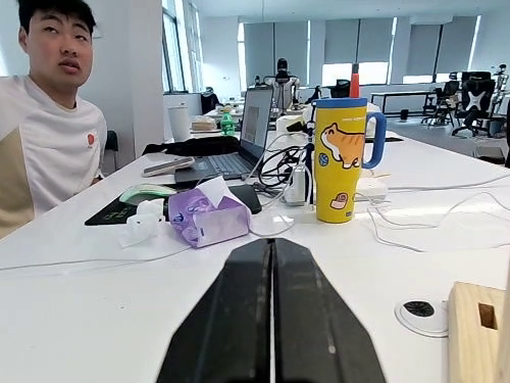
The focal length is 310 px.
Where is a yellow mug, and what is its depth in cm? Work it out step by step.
Location: (341, 117)
Edge pixels: (346, 220), (351, 98)
Apparent size = sqrt((351 - 346)^2 + (220 - 98)^2) = 122 px
True size: about 20.5 cm
Depth = focal length * true size / apparent size = 310 * 20.5 / 122 = 52.1 cm
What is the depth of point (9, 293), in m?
0.394
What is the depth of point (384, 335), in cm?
30.0
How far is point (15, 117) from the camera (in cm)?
80.3
